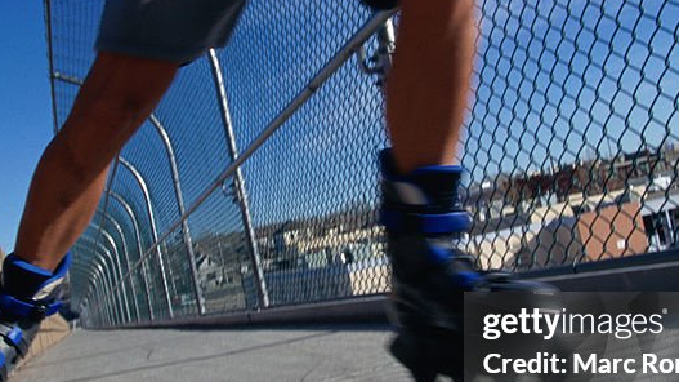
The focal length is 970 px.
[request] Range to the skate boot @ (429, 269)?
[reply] Approx. 1.43 meters.
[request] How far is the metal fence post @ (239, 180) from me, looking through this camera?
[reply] Approx. 4.90 meters.
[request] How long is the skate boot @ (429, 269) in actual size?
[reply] Approx. 0.32 meters.
